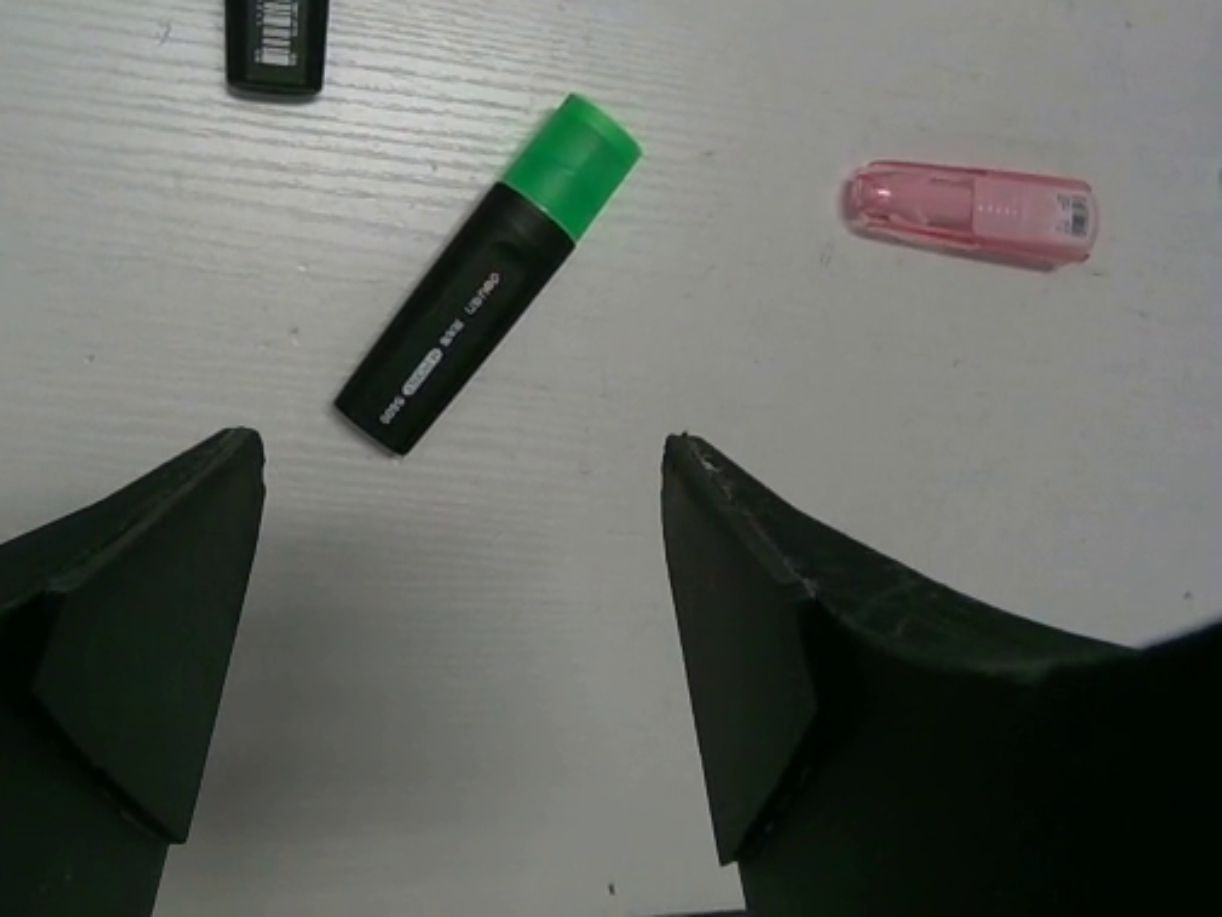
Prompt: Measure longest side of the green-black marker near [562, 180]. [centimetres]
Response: Around 10.4 centimetres long.

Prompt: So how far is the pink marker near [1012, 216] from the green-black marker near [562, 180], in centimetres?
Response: Best guess: 14.7 centimetres.

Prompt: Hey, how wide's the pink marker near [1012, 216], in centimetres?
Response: Probably around 2.5 centimetres.

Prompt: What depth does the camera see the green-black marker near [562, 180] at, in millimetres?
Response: I'd say 248 millimetres.

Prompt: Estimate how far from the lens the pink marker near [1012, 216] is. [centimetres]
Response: It's 28.9 centimetres away.

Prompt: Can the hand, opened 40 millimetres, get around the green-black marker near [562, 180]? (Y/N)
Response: Y

